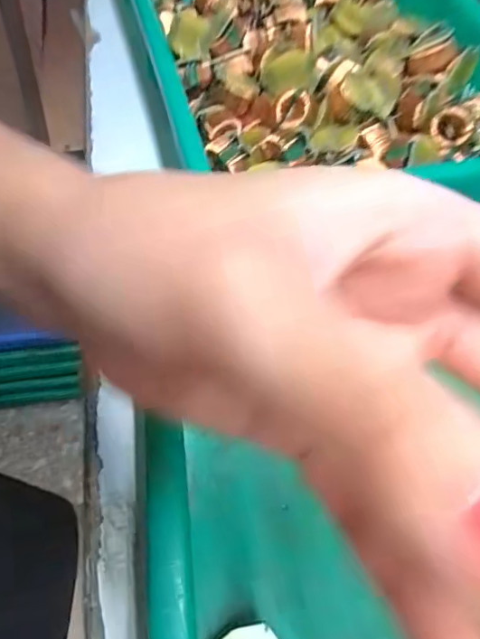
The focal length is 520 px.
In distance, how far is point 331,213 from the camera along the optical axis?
0.351 feet

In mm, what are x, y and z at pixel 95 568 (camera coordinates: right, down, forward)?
(-65, 108, 224)

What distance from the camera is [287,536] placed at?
0.786 feet

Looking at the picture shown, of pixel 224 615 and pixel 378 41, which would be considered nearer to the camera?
pixel 224 615

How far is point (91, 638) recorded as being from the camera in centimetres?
21.2

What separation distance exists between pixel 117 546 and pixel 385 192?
0.633ft

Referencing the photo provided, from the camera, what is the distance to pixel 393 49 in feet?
1.250

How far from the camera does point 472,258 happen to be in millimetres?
116

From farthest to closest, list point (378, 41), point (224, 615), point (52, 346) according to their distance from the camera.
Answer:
point (52, 346) > point (378, 41) > point (224, 615)

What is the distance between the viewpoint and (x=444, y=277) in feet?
0.380

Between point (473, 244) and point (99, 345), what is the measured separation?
80 millimetres

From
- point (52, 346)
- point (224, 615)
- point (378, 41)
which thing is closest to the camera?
point (224, 615)

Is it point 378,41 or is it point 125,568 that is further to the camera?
point 378,41

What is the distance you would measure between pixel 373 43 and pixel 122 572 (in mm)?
375

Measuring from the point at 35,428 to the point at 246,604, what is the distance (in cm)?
83.9

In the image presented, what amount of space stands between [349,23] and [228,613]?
1.292 feet

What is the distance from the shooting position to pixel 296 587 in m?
0.232

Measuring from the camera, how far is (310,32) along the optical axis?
0.370m

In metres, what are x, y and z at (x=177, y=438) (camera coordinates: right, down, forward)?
(-0.022, 0.039, 0.173)

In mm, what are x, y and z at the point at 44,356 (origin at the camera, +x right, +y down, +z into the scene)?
(-332, 61, 829)

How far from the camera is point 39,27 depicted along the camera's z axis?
1.194m
